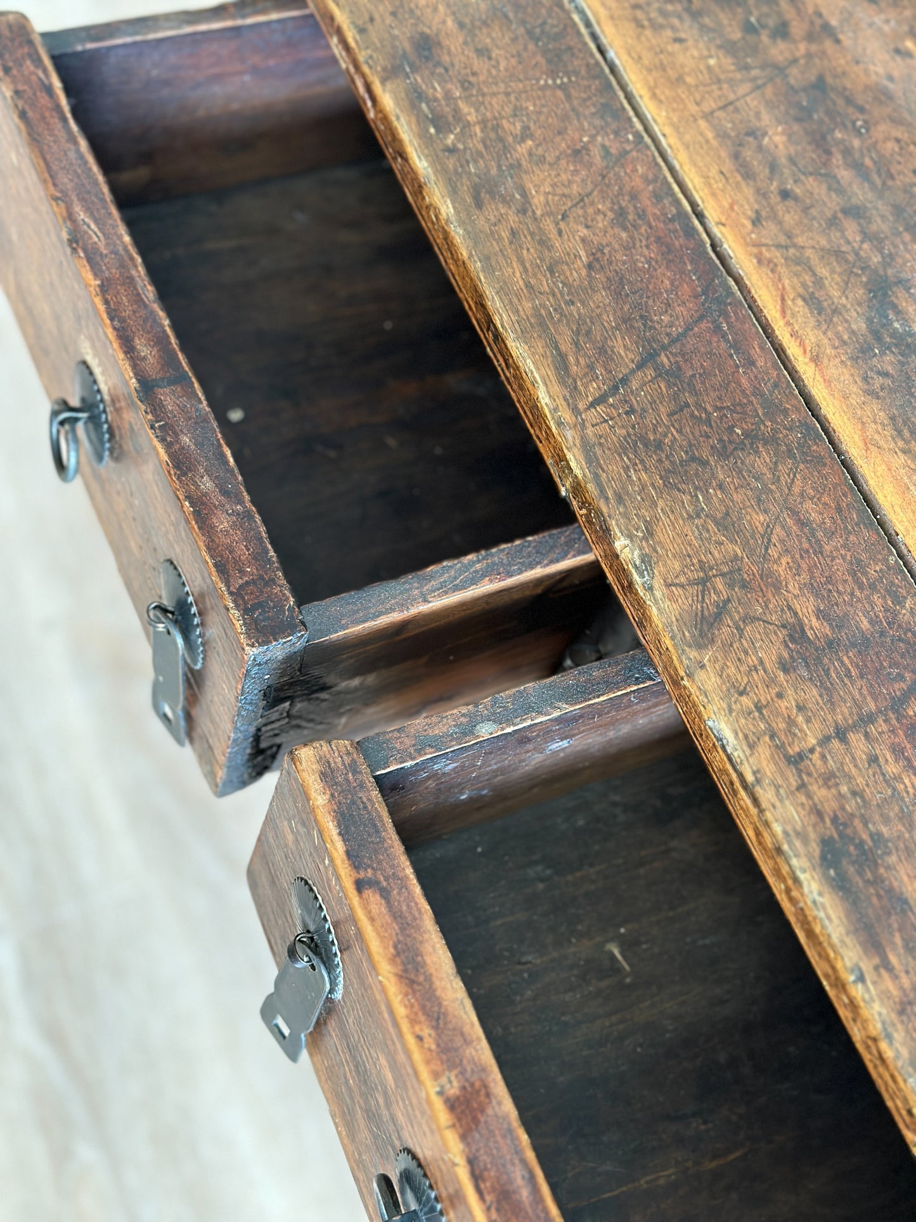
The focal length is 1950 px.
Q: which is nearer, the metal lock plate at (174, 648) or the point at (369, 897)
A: The point at (369, 897), it seems.
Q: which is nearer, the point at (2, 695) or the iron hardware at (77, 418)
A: The iron hardware at (77, 418), it seems.
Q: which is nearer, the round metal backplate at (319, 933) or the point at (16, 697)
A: The round metal backplate at (319, 933), it seems.
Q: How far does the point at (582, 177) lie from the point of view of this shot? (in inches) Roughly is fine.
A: Maybe 26 inches.
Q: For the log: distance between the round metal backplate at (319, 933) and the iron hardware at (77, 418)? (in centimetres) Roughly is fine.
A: 21 centimetres or so.
